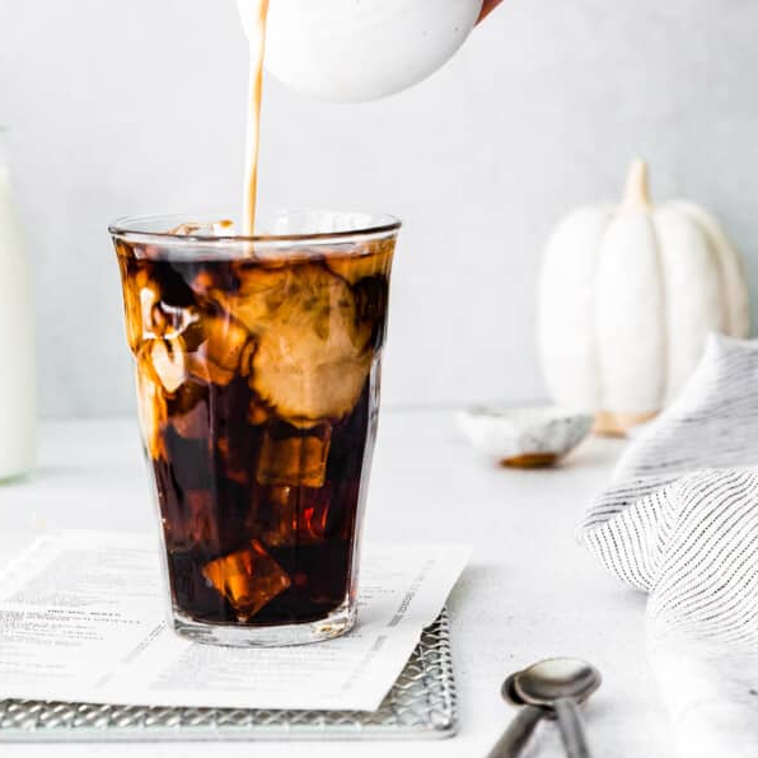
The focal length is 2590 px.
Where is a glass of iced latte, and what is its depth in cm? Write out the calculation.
Location: (258, 412)
Edge pixels: (261, 223), (261, 644)
Size in pixels = 644 - 223 = 421 px
True size ≈ 12.8 cm
Distance = focal length · true size / size in pixels = 2590 · 12.8 / 421 = 78.7 cm
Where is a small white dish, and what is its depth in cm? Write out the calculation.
Location: (525, 433)
Edge pixels: (462, 430), (586, 436)
Size in pixels = √((586 - 462)² + (436 - 430)²) = 124 px
True size ≈ 5.0 cm
Distance = focal length · true size / size in pixels = 2590 · 5.0 / 124 = 104.4 cm
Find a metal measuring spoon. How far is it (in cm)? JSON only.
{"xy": [564, 706], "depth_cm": 71.8}
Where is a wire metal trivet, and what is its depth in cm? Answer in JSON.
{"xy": [120, 721], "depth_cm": 72.7}
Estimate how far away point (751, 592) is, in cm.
78.1
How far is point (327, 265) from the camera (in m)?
0.785
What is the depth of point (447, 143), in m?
1.183
